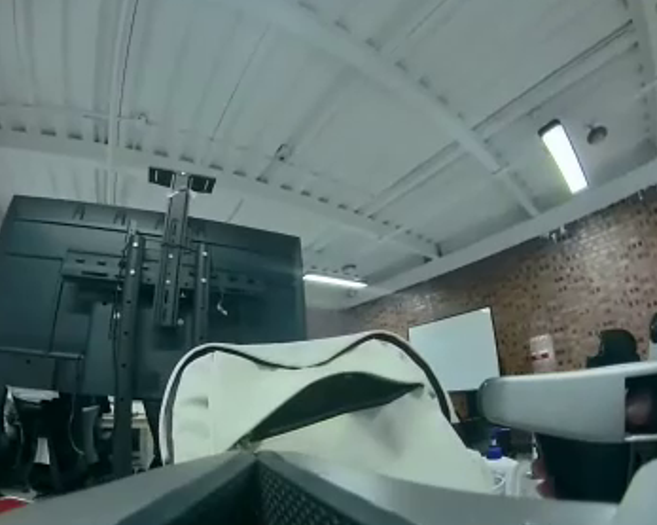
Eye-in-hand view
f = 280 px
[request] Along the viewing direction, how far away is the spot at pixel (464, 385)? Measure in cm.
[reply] 313.4 cm
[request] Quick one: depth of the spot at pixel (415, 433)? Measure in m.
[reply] 0.247 m
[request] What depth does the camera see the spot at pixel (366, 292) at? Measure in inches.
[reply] 203.5 in
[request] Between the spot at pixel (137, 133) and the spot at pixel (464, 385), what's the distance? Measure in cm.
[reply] 413.8 cm
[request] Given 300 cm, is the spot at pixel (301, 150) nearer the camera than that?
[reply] Yes
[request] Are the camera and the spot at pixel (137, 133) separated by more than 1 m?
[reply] Yes
